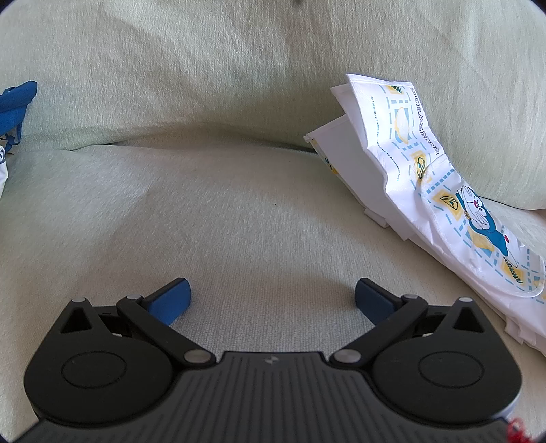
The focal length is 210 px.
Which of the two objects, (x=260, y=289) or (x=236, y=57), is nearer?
(x=260, y=289)

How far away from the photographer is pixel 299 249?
15.7 cm

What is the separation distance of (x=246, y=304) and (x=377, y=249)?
11.6cm

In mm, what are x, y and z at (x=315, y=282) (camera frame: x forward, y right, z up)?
(138, 30, -36)

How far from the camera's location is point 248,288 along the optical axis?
0.431 ft

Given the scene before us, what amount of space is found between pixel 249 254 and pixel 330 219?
0.260 ft

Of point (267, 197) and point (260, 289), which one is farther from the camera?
point (267, 197)

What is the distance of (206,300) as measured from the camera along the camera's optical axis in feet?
0.40

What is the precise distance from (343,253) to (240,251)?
7.8 centimetres

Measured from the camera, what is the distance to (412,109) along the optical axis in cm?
18.2

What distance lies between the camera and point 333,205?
19.5 cm

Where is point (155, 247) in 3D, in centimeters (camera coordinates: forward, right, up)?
(14.5, -9.0, -1.4)

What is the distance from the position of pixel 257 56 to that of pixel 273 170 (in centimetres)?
15.7

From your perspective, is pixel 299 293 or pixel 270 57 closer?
pixel 299 293

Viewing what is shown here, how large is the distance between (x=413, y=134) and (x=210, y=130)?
270 mm

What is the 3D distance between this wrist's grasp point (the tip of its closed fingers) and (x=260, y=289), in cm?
0.8

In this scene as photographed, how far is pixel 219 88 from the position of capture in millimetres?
227

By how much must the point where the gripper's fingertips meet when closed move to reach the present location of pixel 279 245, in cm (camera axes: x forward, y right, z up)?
(2.7, 0.6, 2.2)

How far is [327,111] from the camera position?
9.45 inches

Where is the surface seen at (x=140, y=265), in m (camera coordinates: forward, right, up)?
(0.131, -0.097, -0.027)

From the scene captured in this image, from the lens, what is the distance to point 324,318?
0.389 feet

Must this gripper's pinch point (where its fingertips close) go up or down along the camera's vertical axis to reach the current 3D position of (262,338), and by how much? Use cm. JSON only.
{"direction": "down", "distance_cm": 2.8}

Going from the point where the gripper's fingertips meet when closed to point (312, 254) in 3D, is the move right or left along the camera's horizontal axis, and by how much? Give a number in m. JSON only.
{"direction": "right", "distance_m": 0.030}

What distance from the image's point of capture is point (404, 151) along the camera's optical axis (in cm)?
17.7

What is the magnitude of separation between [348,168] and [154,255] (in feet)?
0.63
